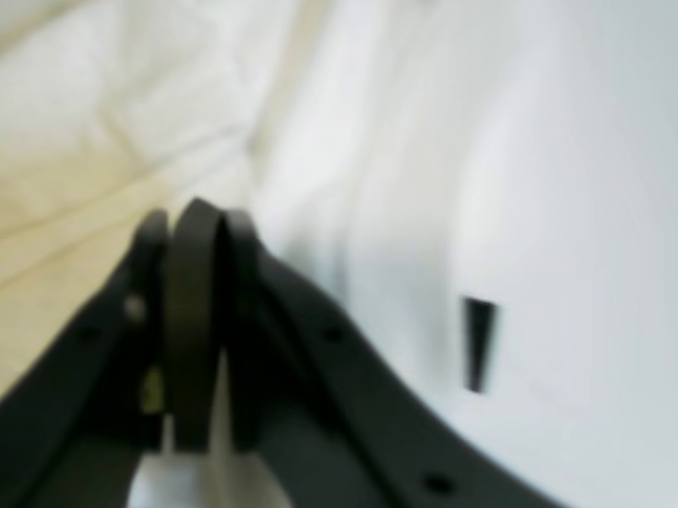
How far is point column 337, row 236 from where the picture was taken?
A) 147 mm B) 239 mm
A
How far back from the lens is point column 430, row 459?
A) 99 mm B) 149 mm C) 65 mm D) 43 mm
C
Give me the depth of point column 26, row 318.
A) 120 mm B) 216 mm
A
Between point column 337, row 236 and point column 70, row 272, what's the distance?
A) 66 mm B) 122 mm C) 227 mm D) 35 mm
A
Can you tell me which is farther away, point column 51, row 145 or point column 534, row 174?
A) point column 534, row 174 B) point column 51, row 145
A
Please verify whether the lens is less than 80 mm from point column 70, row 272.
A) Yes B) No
B
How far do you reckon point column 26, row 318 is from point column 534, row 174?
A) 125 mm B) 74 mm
A
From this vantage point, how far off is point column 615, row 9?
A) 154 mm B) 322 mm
A
